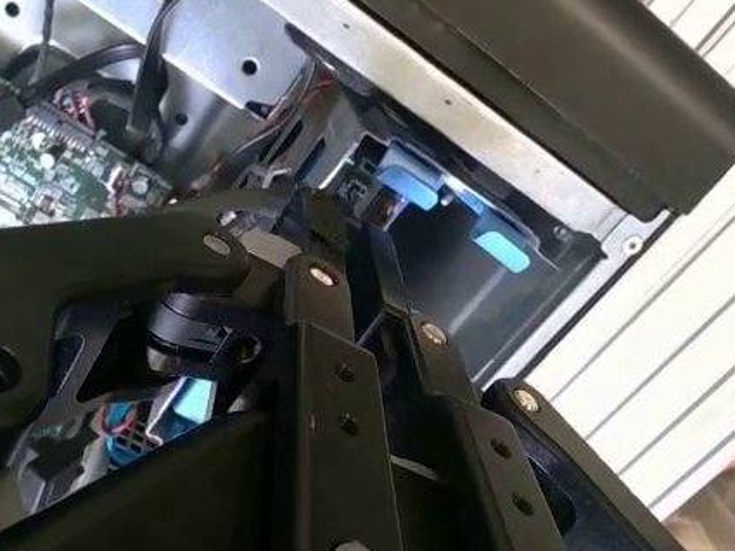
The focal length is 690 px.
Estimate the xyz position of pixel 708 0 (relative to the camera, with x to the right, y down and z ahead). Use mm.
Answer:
(154, -125, 320)

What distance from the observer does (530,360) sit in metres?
0.190

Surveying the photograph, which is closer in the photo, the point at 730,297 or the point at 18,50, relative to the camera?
the point at 18,50

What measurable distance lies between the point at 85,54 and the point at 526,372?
226 mm

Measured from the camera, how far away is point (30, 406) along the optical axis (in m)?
0.064

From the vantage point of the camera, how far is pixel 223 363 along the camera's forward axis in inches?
4.25

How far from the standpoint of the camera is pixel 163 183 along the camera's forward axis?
30.5 cm

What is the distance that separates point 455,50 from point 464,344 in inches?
3.93

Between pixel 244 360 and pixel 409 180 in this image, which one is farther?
pixel 409 180

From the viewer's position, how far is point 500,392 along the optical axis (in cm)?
11.9

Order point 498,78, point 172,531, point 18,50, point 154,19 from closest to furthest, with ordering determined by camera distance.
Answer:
point 172,531 < point 498,78 < point 154,19 < point 18,50

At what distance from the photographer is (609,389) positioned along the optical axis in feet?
1.340

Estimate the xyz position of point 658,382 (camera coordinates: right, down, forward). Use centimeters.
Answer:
(16.8, 6.2, 41.0)

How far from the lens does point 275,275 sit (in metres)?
0.119

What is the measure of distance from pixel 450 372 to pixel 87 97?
0.723ft

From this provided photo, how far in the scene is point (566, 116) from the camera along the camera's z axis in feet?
0.520

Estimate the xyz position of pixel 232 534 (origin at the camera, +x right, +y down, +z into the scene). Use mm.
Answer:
(-14, 27, 69)

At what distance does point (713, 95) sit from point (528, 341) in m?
0.075

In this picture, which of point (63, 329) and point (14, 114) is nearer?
point (63, 329)

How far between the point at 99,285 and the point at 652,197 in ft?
0.444

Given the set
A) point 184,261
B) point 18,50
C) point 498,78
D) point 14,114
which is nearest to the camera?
point 184,261

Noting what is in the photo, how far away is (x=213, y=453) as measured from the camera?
0.253 ft
